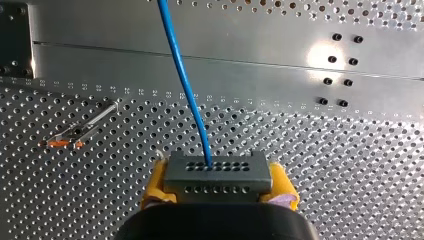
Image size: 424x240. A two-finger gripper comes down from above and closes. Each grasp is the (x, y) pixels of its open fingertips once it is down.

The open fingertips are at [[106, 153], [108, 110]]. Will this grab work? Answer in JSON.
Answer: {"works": false, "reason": "slips"}

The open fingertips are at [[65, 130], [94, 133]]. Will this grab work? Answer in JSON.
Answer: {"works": false, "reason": "too_narrow"}

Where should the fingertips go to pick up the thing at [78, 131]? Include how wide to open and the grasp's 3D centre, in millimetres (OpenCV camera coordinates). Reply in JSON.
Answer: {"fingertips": [[71, 116], [90, 146]], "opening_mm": 42, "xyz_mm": [-156, 4, 357]}

